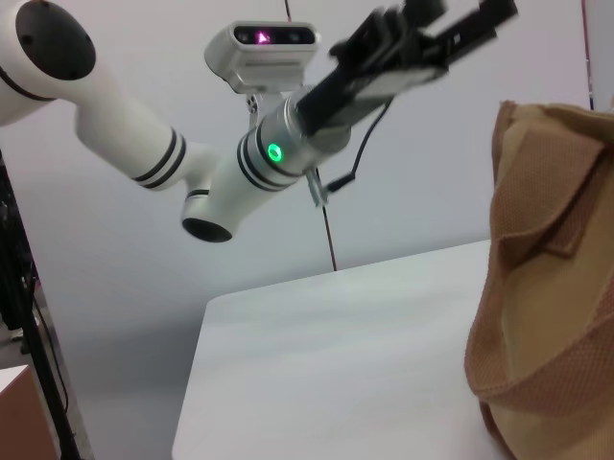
depth excess of the surface at (482, 155) over the surface at (452, 294): 0.14 meters.
the bag @ (547, 287) ↔ the surface at (231, 264) distance: 0.59 meters.
the bag @ (547, 287) vs the surface at (231, 264) closest: The bag @ (547, 287).
